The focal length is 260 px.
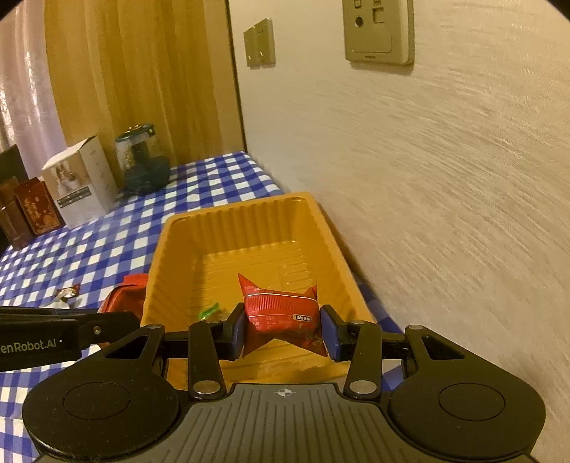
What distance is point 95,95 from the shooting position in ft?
1.57

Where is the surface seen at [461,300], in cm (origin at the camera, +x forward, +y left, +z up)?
(17.5, -14.1, -4.3)

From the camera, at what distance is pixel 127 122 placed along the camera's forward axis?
56.6 cm

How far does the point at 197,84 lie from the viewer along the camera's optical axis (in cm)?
58.7

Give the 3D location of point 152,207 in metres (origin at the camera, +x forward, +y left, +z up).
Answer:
(0.545, 0.297, 0.088)

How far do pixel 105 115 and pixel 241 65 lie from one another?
381 mm

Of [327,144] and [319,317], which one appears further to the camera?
[327,144]

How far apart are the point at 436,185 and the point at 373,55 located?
0.12 metres

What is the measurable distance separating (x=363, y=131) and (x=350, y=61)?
0.07 meters

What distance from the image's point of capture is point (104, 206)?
544 millimetres

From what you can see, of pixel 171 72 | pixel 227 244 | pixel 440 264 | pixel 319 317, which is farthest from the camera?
pixel 171 72

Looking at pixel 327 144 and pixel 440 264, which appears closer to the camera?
pixel 440 264

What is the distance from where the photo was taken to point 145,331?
0.08 metres

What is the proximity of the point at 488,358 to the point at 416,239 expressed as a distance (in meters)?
0.12

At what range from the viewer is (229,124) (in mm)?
689

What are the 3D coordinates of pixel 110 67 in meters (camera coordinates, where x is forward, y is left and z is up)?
(0.455, 0.445, 0.458)

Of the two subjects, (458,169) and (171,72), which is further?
(171,72)

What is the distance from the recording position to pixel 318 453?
3.8 cm

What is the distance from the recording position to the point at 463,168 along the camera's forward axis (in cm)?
14.3

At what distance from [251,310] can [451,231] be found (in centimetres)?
15.4

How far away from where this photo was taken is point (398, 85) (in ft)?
0.55

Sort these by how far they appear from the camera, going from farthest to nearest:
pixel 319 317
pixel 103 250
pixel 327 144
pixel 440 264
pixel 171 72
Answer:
pixel 171 72 > pixel 103 250 > pixel 327 144 > pixel 440 264 > pixel 319 317

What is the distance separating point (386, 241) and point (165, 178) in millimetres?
552
